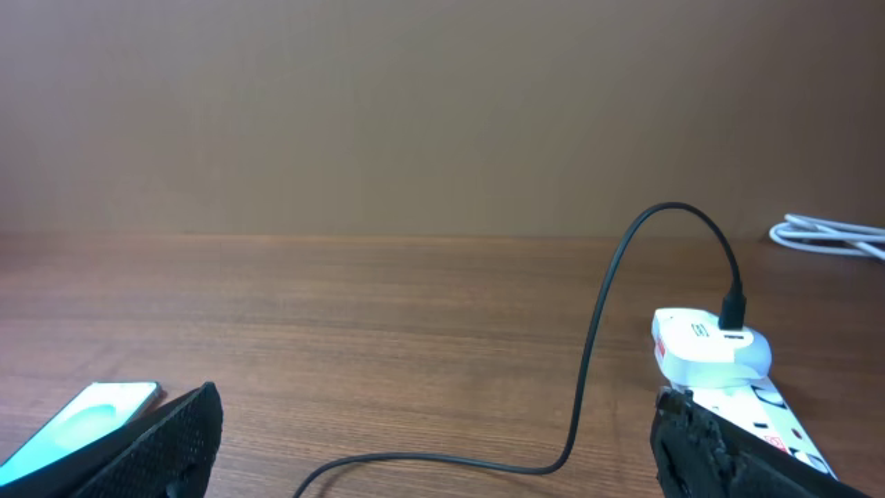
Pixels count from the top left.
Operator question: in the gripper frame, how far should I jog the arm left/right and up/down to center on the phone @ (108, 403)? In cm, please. left: 27.1 and down: 19.5
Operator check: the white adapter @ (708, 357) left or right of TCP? right
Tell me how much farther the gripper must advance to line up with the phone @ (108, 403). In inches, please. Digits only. 8.0
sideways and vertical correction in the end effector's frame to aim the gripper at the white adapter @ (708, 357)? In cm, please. right: 18.4 and down: 12.3
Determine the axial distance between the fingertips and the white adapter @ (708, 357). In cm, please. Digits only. 17.5
